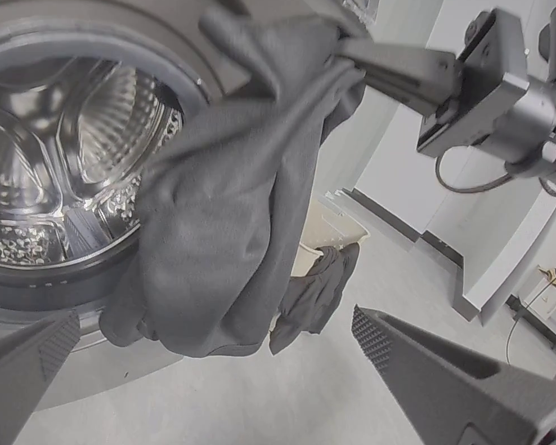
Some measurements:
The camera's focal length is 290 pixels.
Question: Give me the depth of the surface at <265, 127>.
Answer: 140 mm

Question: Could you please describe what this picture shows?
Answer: A robotic gripper holds up a grey cloth beside the open metal drum of a front-loading machine, while another gripper's open jaws show at the bottom edge and a light-coloured container with dark fabric hanging over its side sits behind.

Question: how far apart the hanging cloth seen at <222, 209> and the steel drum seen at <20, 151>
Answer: 474 mm

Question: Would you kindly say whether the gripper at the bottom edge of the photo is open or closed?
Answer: The gripper at the bottom edge is open, with its two jaws spread apart.

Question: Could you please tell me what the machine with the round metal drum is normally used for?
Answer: It is normally used for washing clothes and other laundry.

